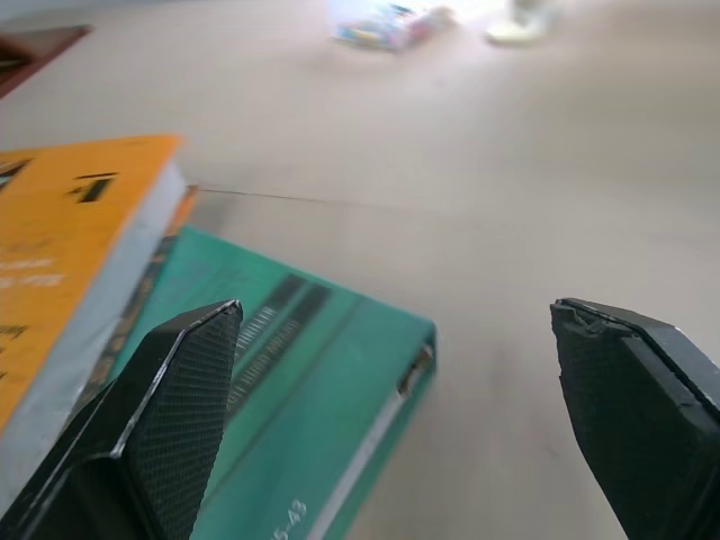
Query: Could you work out the distance between the teal book at <293, 370> and the spot at <323, 199> in inches? Just the number.
Result: 4.7
Query: I want to know how far the teal book at <293, 370> is from the camera. Measure in inches. Just the number.
Result: 5.8
Query: If I'm looking through this camera, how far away is the spot at <73, 208> in inches? Just the number.
Result: 8.2
